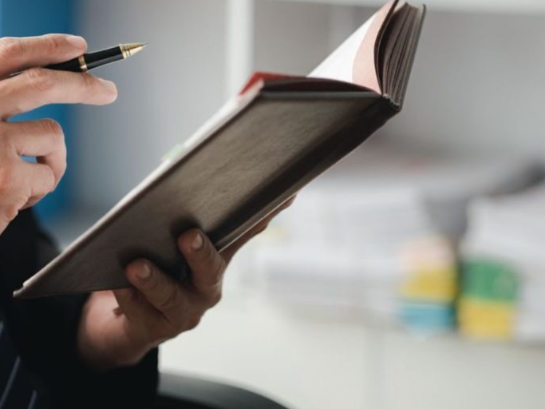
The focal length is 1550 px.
### What's the 3D distance the open book @ <246, 159> to the pen @ <68, 65> in mm? A rough figure will do.
102 mm.

### From where this photo was taken, how far away is the open book @ <246, 159> in mm? A rough figure will do.
739 mm.

### The pen or the spot at <79, 306>: which one is farther away from the camera?
The spot at <79, 306>.

### Depth to the spot at <22, 93>, please. (in mm) A rough figure will do.
739 mm.

### For the log: distance between the spot at <43, 172> and the spot at <30, 89> in mm? A rough figure will do.
48 mm.

### Quick sanity check: the spot at <43, 172> more than 400 mm out from the camera?
Yep.

### In the actual world, the spot at <79, 306> is how far from the spot at <22, 93> in mm? A rough figure will do.
281 mm.

### In this picture, how far from the camera is the spot at <30, 89> in mm? A rough figure will do.
740 mm.

